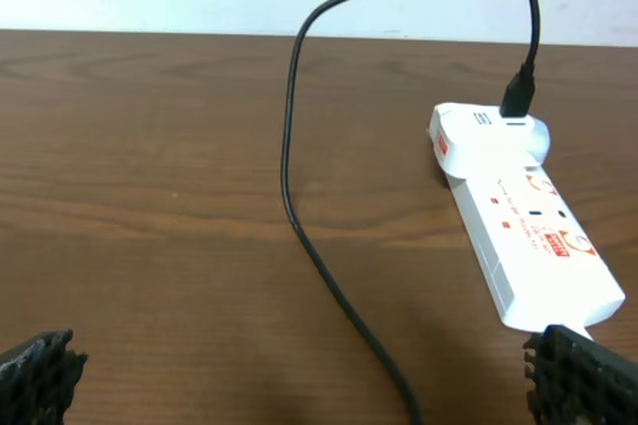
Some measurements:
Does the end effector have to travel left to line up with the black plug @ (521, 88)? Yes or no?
no

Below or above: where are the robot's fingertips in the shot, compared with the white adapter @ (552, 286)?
below

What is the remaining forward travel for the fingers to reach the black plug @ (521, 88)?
23 cm

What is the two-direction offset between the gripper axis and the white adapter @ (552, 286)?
right by 13 cm and down by 6 cm

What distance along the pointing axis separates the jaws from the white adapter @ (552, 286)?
13 cm

